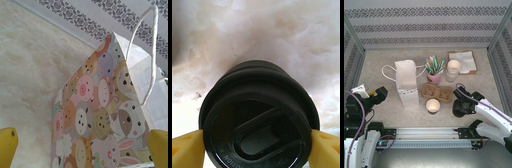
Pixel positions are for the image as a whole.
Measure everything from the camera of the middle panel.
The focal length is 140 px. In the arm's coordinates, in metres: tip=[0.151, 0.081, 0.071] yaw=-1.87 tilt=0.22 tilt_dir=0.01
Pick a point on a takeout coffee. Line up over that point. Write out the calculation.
Takeout coffee: at (257, 115)
Where the gripper would land: (256, 137)
Error right in the image ≈ 0.001 m
Error up in the image ≈ 0.019 m
Image right, in the arm's axes = (cos(yaw), sin(yaw)) = (cos(-1.87), sin(-1.87)) = (-0.295, -0.956)
Image up, in the arm's axes = (-sin(yaw), cos(yaw)) = (0.956, -0.295)
Move = error right * image right + error up * image up = 0.001 * (-0.295, -0.956) + 0.019 * (0.956, -0.295) = (0.018, -0.007) m
New position = tip + move = (0.151, 0.081) + (0.018, -0.007) = (0.169, 0.074) m
Distance to move = sqrt(0.018^2 + (-0.007)^2) = 0.019 m
Lined up already (within 0.02 m)? 0.019 < 0.02, so yes
